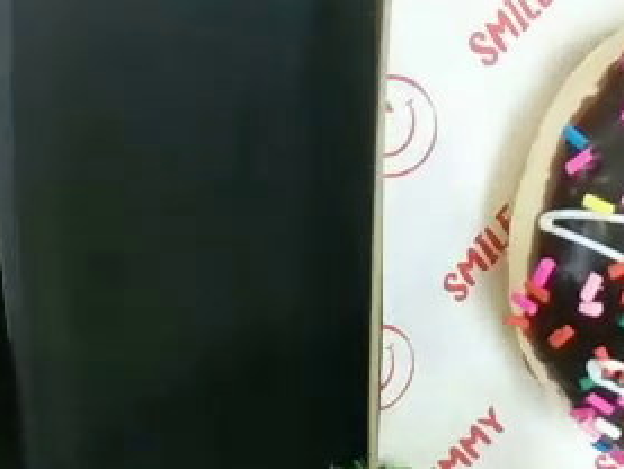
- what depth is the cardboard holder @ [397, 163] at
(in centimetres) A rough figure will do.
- 14 cm
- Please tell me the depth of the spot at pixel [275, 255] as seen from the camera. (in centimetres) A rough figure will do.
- 15 cm
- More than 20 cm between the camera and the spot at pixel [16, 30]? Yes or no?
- no
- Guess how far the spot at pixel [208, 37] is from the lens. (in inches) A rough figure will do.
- 6 in
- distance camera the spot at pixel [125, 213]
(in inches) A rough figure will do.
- 6 in
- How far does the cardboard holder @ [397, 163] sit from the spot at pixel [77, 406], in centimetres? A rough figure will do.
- 8 cm
